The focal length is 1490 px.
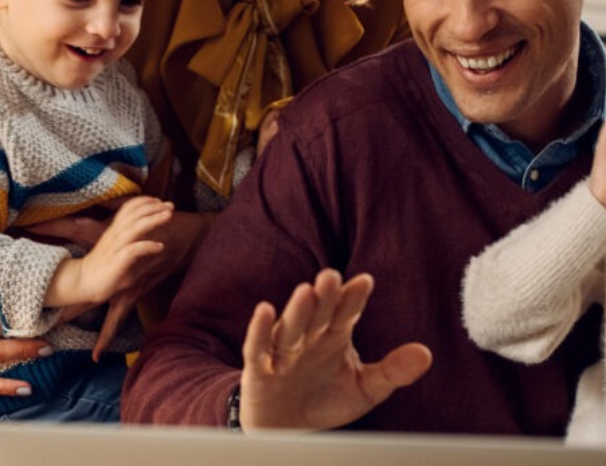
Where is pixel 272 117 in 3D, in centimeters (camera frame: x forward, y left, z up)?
(178, 4, 14)

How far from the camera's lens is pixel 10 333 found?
1637 millimetres

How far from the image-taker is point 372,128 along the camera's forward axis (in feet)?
5.22

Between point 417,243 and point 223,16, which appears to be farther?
point 223,16

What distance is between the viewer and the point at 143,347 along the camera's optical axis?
5.26 feet

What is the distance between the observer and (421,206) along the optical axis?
5.16 ft

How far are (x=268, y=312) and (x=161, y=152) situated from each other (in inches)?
29.6

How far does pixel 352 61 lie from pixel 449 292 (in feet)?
1.61

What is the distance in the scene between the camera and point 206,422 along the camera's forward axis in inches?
54.1

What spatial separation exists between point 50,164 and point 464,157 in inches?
18.3

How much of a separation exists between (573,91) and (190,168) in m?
0.54

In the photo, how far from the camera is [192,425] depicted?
4.55 feet

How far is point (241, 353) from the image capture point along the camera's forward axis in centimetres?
156

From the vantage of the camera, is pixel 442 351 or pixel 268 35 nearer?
pixel 442 351

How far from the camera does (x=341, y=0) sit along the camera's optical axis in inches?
76.0

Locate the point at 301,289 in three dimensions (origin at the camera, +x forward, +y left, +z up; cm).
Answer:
(114, 0, -4)

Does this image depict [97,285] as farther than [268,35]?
No

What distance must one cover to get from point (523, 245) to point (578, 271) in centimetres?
6

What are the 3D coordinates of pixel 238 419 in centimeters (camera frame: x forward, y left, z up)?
(135, 6, -17)

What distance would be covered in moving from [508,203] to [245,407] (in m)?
0.45

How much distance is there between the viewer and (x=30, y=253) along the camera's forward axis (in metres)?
1.61
